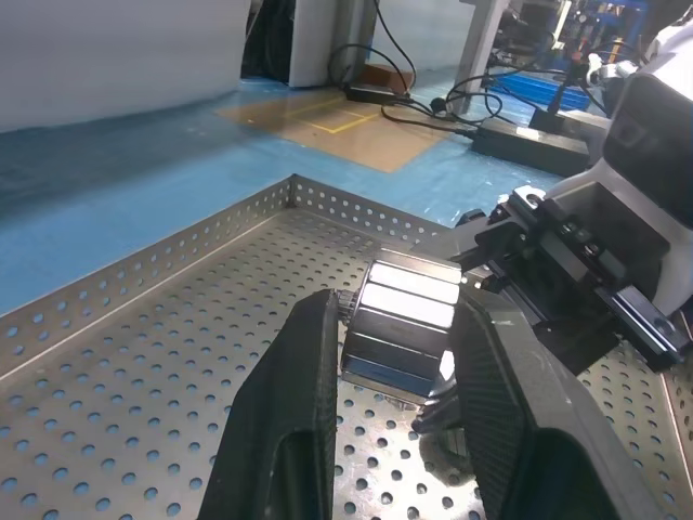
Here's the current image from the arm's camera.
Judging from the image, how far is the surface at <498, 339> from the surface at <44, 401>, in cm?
About 27 centimetres apart.

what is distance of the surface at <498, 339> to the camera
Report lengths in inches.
The surface at <498, 339> sits about 3 inches away.

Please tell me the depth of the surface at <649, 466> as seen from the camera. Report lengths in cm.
Roughly 26 centimetres from the viewpoint.

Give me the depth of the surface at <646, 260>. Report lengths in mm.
The surface at <646, 260> sits about 144 millimetres away.

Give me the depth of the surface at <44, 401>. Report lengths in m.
It's roughly 0.24 metres from the lens.

